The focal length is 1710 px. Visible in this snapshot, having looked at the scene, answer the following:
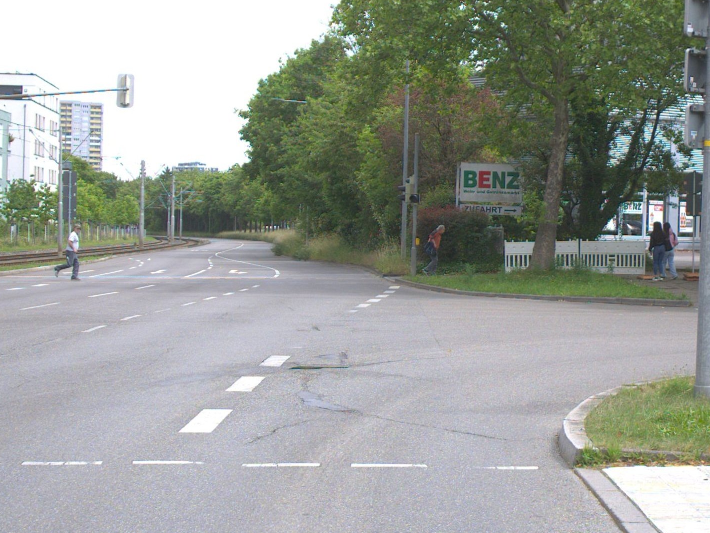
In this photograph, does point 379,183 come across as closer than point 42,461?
No

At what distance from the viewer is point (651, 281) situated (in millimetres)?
45435

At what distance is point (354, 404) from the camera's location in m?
14.9

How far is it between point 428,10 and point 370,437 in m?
34.2

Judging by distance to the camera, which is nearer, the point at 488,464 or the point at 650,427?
the point at 488,464

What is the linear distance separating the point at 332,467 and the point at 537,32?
4090 cm

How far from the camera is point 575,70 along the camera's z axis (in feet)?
153

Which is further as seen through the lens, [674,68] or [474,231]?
[474,231]

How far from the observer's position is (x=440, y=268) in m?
51.9

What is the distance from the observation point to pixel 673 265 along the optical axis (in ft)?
154

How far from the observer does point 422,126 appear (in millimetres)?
57582

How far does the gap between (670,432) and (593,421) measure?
0.83 meters

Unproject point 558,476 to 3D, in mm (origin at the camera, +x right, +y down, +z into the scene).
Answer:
(1303, 1329, 10906)

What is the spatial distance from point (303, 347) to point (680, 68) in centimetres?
2564

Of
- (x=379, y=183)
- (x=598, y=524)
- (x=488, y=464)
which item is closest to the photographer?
(x=598, y=524)

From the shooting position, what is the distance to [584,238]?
53.5 metres

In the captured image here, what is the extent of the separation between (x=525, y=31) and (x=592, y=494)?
36.3 metres

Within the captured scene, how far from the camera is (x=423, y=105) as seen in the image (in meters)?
57.9

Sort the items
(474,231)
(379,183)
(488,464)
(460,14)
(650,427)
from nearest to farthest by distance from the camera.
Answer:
(488,464) → (650,427) → (460,14) → (474,231) → (379,183)

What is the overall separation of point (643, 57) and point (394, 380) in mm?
26270

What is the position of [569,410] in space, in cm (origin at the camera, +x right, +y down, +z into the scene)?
(183, 122, 1457)

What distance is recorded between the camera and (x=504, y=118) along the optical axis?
159ft

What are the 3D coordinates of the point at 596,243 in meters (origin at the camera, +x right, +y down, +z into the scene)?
(6.94, -0.65, 49.05)
